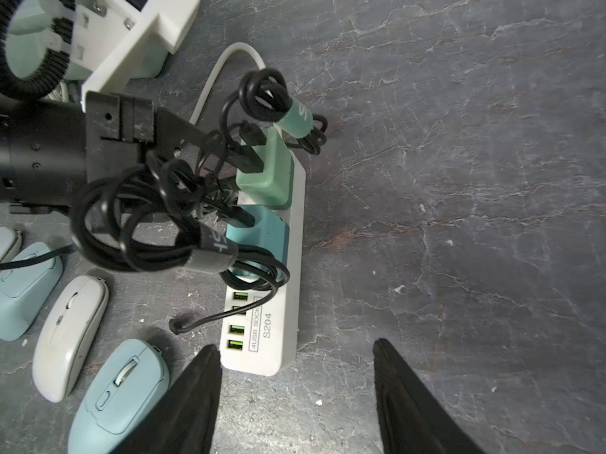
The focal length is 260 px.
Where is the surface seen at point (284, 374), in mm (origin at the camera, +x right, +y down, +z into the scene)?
(-15, 106, 202)

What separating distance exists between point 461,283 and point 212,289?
7.91 inches

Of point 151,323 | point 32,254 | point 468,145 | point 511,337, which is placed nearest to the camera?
point 511,337

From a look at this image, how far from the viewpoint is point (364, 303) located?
19.8 centimetres

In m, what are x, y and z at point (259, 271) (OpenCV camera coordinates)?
(-0.023, 0.021, 0.136)

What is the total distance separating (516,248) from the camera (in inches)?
7.07

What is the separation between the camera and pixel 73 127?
5.28 inches

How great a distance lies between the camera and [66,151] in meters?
0.132

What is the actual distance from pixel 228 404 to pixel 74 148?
7.79 inches

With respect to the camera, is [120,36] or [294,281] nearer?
[120,36]

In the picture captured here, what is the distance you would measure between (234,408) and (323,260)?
13.0cm

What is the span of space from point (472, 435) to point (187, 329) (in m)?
0.204

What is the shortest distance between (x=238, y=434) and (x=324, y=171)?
21.0 centimetres

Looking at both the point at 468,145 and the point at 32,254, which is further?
the point at 32,254

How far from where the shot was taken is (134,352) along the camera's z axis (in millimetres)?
219

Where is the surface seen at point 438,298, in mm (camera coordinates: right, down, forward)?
(94, 46, 185)

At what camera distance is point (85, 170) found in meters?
0.138

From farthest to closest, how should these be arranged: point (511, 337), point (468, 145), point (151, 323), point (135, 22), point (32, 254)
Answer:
point (32, 254) → point (151, 323) → point (468, 145) → point (511, 337) → point (135, 22)

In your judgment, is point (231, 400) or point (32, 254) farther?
point (32, 254)

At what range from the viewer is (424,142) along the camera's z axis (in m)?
0.215

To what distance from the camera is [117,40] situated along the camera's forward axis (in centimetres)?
14.2

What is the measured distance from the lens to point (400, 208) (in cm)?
20.7

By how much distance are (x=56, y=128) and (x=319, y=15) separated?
27.4 centimetres
